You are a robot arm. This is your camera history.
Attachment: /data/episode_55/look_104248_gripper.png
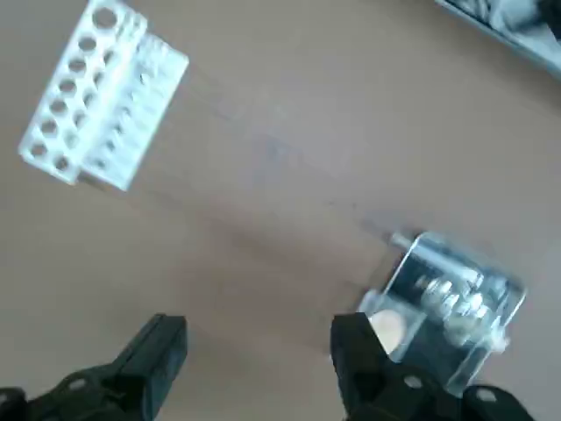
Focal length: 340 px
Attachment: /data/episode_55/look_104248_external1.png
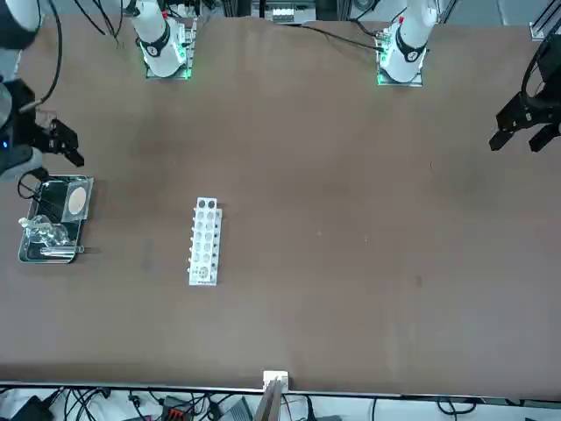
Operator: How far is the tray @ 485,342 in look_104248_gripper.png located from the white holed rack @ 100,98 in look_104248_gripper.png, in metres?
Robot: 0.677
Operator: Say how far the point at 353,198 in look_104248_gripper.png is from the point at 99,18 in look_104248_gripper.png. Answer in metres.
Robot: 0.413
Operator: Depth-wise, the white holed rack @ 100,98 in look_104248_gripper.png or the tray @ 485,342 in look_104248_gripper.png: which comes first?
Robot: white holed rack
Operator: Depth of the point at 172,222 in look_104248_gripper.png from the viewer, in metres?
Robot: 0.528
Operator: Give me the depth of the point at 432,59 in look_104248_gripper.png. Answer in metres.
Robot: 0.502
